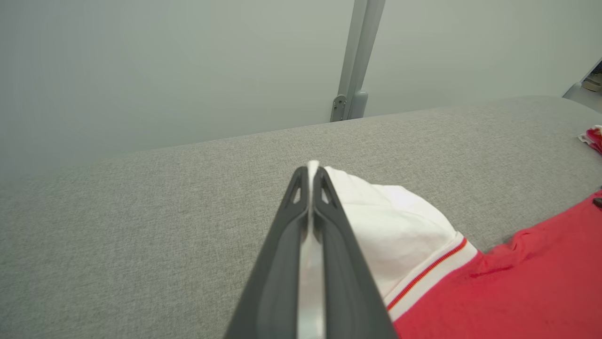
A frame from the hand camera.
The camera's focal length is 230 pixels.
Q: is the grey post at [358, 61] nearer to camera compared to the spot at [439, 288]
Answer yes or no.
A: No.
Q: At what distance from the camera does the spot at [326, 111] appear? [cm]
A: 62.8cm.
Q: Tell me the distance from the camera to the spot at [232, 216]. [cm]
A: 19.8cm.
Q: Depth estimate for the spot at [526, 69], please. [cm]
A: 73.0cm.
